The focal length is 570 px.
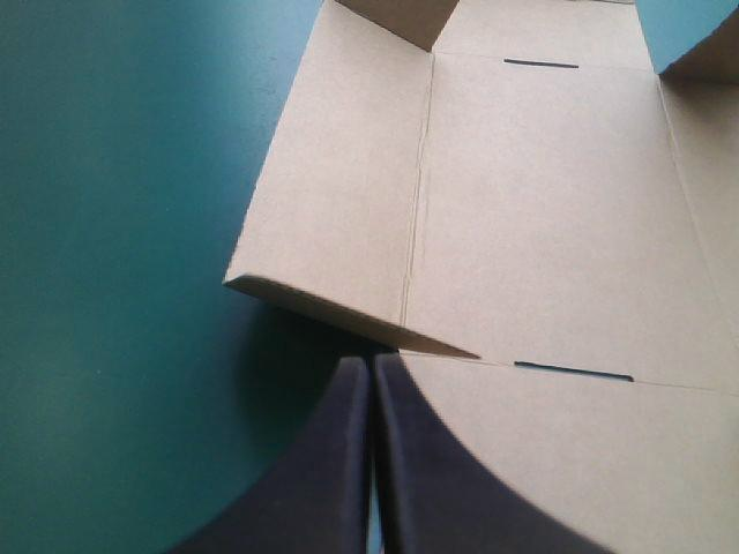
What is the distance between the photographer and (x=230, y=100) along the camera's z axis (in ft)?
1.480

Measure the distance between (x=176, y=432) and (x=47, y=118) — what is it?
0.283m

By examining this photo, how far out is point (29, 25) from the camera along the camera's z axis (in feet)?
1.697

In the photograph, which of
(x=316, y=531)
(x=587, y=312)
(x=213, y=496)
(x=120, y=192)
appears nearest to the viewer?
(x=316, y=531)

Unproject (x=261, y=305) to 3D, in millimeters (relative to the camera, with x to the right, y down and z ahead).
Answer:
(-58, 32, 322)

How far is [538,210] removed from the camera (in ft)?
1.162

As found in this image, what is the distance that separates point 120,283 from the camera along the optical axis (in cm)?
32.9

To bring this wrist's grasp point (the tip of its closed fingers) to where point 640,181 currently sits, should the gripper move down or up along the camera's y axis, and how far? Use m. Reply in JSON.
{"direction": "up", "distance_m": 0.074}

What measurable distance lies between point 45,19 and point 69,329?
36.0 centimetres

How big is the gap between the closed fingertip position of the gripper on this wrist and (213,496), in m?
0.169

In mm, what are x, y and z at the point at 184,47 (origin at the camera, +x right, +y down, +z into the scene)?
(-158, -175, 502)

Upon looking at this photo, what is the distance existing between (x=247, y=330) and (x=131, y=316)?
65 mm

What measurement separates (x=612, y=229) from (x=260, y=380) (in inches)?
9.07

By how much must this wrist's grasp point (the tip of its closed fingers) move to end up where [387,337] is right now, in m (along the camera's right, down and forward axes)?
(0.010, 0.016, 0.182)

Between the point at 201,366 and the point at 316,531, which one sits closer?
the point at 316,531

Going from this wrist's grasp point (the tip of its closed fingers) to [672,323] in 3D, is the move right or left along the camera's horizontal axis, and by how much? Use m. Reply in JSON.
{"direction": "right", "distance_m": 0.167}

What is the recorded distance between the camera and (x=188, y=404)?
28.2cm

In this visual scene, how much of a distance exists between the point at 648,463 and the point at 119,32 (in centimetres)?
51.8

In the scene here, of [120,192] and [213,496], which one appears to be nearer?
[213,496]

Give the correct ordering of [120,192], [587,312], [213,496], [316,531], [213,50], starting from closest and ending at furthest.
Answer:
[316,531] → [213,496] → [587,312] → [120,192] → [213,50]

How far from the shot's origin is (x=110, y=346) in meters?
0.301

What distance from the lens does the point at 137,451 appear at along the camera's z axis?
266mm

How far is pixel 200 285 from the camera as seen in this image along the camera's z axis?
0.330 meters

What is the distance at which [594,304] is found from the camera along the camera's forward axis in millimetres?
319

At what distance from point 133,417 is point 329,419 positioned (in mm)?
221

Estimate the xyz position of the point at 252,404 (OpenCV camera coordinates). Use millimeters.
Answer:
(-55, 77, 282)
